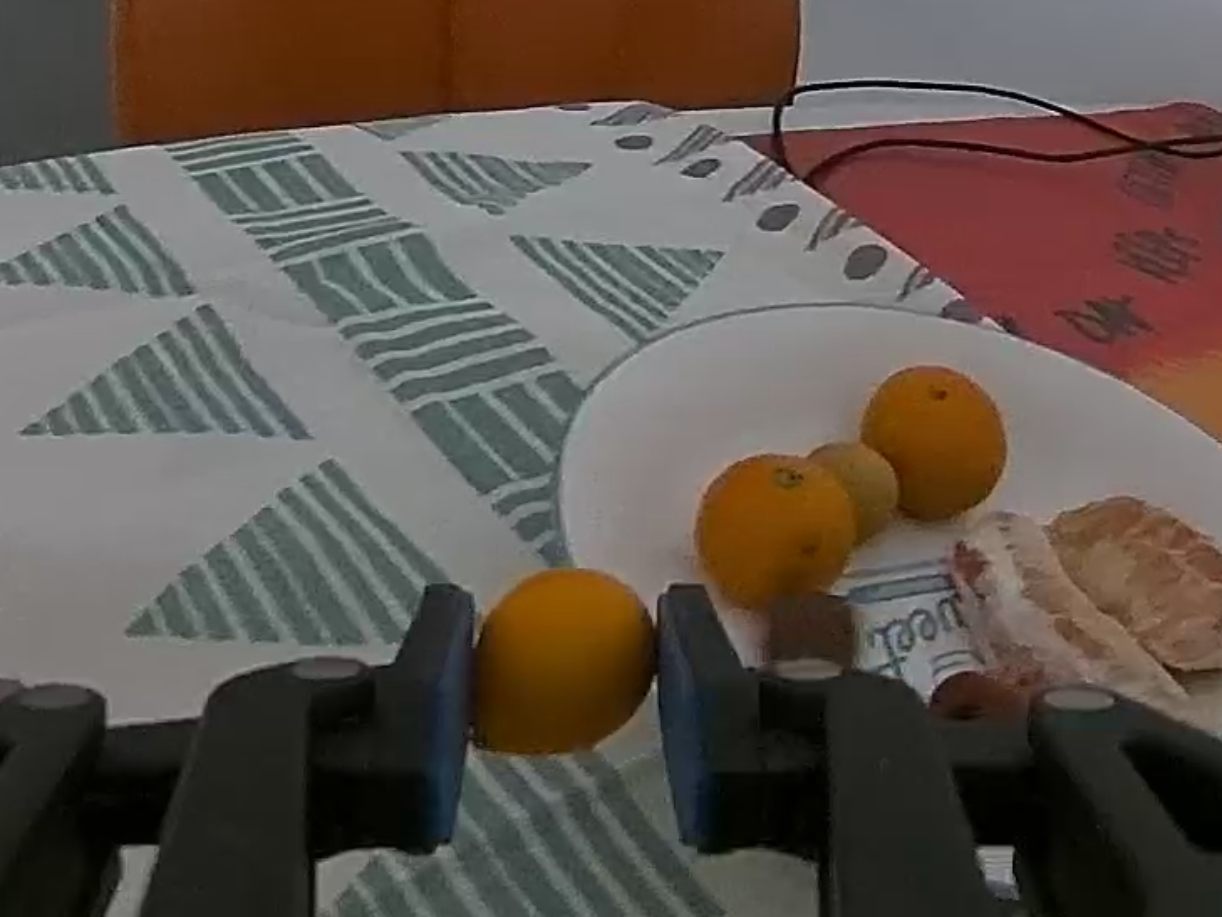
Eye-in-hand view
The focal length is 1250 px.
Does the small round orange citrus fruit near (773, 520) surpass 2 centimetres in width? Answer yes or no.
Yes
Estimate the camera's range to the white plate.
34.7 centimetres from the camera.
